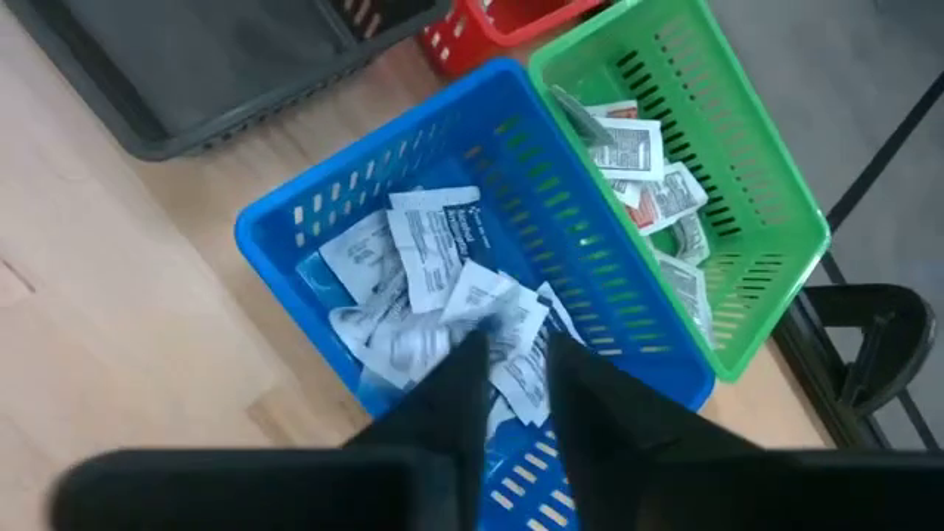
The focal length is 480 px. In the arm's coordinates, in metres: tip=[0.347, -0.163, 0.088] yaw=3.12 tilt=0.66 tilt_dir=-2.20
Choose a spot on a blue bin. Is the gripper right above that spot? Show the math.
Blue bin: pixel (590, 280)
Where the gripper would land: (417, 348)
Offset right in the picture: about 0.072 m
Offset up in the picture: about 0.030 m
Picture right, in the arm's axes = (cos(yaw), sin(yaw)) = (cos(3.12), sin(3.12)) = (-1.000, 0.022)
Picture up, in the arm's axes = (-sin(yaw), cos(yaw)) = (-0.022, -1.000)
Move = offset right * picture right + offset up * picture up = 0.072 * (-1.000, 0.022) + 0.030 * (-0.022, -1.000) = (-0.073, -0.028) m
New position = tip + move = (0.347, -0.163) + (-0.073, -0.028) = (0.274, -0.191) m
Distance to move = sqrt((-0.073)^2 + (-0.028)^2) = 0.078 m
Lined up (within 0.02 m)? 0.078 >= 0.02, so no
